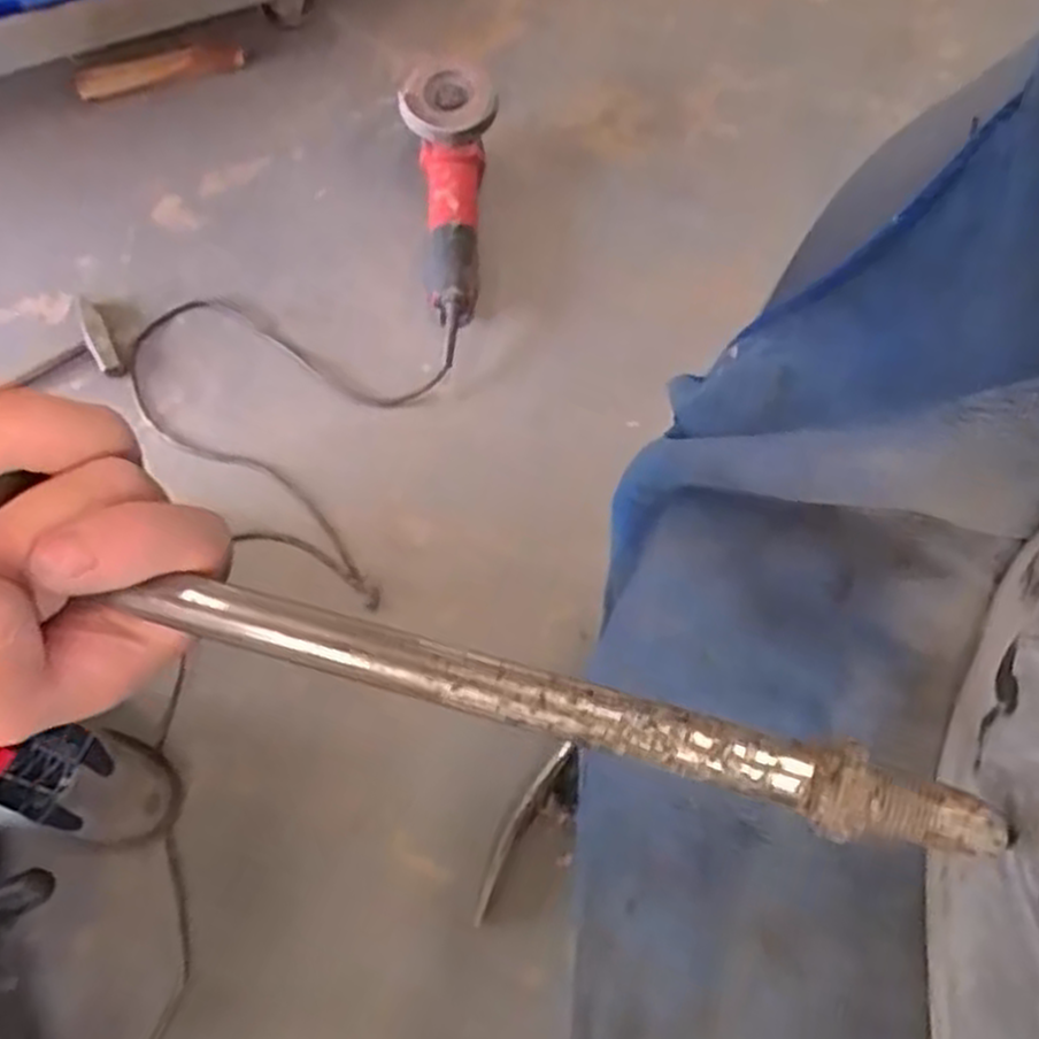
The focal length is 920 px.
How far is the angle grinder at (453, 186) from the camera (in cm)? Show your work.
Opposite edges: (447, 61), (447, 321)
True span ≈ 29.6 cm
Span in the image = 321 − 61 = 260 px
Depth = focal length × true span ÷ span in the image = 920 × 29.6 ÷ 260 = 104.7 cm
